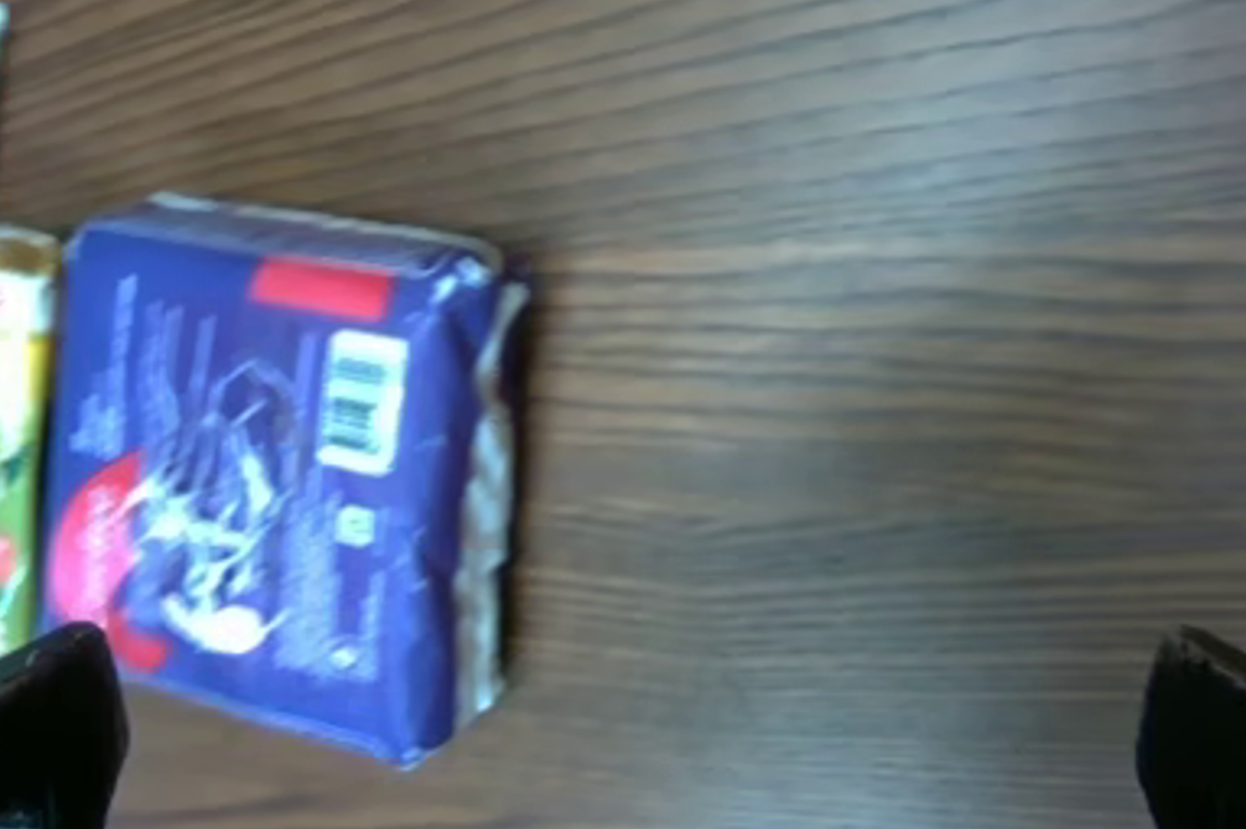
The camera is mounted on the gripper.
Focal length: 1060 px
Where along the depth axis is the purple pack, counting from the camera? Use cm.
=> ~26.0 centimeters.
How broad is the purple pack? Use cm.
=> ~12.8 centimeters.
